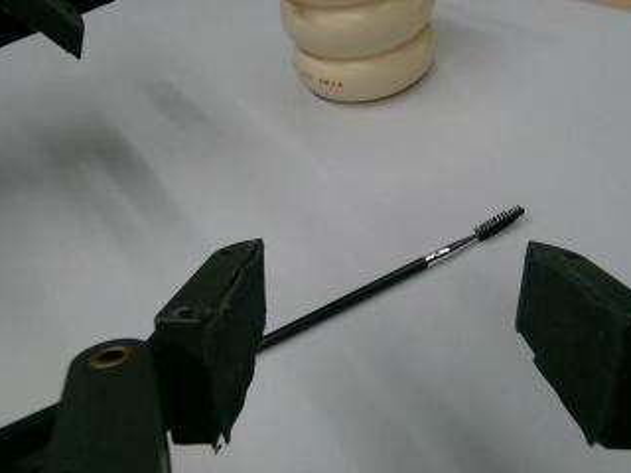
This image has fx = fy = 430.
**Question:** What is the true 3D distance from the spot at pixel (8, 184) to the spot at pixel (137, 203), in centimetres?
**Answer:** Around 11.8 cm

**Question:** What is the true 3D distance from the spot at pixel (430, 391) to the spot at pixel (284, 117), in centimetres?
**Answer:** Around 21.0 cm

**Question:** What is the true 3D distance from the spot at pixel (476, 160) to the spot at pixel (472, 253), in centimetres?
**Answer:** Around 6.5 cm

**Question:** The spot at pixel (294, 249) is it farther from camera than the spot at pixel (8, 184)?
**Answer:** No

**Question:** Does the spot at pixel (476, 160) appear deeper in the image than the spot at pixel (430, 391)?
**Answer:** Yes

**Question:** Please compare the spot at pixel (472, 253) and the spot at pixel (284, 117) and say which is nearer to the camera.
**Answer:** The spot at pixel (472, 253)

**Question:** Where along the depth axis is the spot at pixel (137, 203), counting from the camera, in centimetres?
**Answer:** Around 27.8 cm

